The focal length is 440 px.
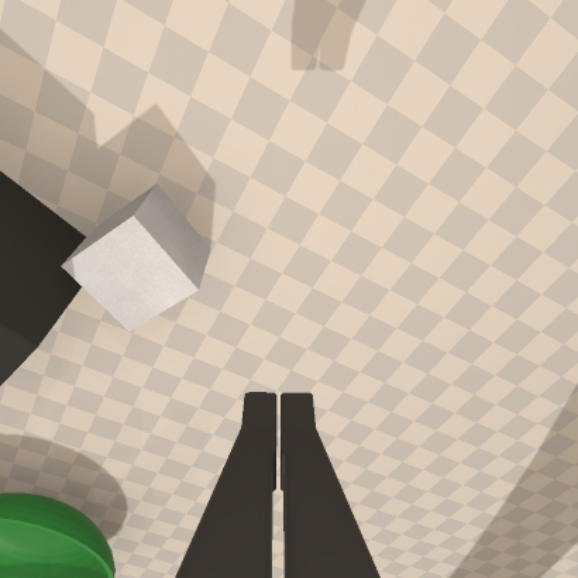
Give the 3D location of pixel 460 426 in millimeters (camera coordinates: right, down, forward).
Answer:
(100, 80, 257)

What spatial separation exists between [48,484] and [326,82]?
28.5cm

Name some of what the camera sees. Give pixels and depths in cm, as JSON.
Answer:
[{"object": "cube", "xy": [140, 260], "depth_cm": 15.8}, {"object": "bowl", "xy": [14, 557], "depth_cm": 30.6}]

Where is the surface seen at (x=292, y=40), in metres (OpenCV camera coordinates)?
(0.001, -0.086, 0.155)

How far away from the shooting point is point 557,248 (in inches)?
7.85

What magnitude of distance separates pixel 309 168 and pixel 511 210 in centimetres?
8.8

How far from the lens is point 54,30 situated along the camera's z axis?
0.498 ft

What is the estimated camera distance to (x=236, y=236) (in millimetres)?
192

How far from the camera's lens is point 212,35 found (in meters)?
0.15

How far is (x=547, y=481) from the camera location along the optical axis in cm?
28.6

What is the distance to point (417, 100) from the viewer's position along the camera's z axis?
0.17 metres

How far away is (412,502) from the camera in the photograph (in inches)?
11.61

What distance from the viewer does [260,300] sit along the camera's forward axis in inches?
8.26
